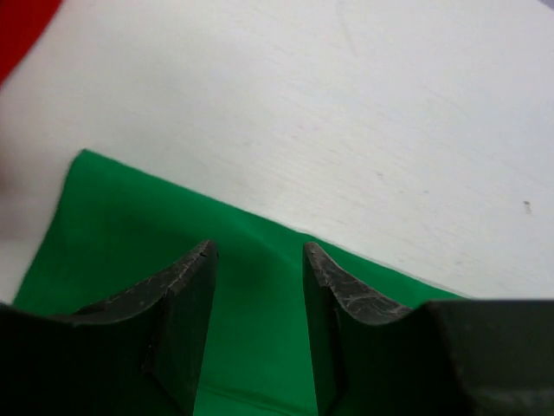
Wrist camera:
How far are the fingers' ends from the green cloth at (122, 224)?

0.09 metres

